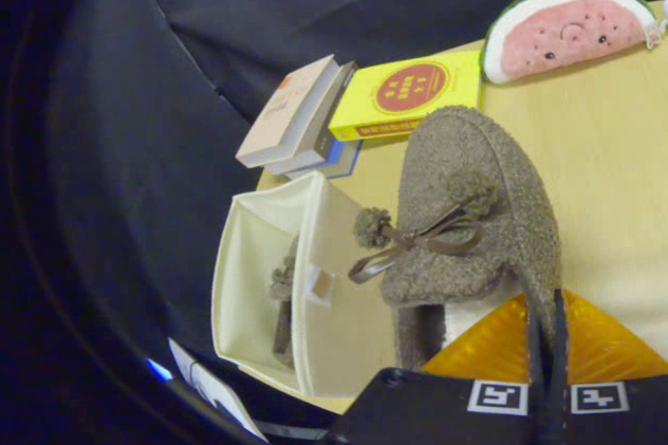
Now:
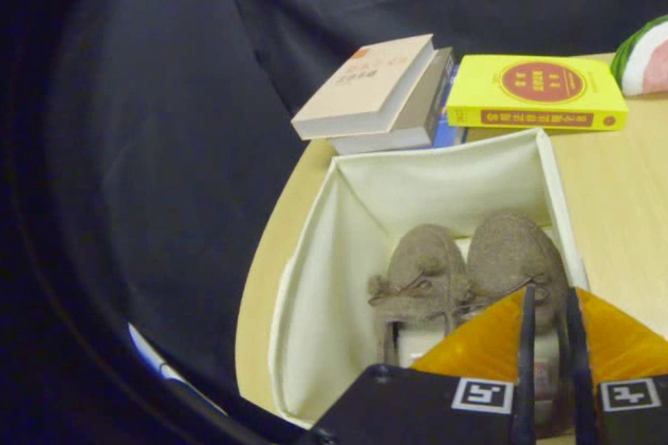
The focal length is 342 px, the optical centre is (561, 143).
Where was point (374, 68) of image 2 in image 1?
[287, 99]
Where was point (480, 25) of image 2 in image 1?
[389, 28]
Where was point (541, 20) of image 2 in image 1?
[440, 11]
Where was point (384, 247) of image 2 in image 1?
[289, 247]
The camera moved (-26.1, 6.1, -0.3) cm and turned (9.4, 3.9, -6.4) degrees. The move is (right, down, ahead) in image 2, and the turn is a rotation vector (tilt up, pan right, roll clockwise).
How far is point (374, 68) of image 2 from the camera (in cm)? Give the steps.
Same point in image 1: (287, 99)
Lens distortion: too large to triangulate
Estimated depth ≈ 49.6 cm
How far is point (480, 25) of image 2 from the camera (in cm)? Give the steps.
Same point in image 1: (389, 28)
Lens distortion: too large to triangulate
Estimated depth ≈ 75.0 cm
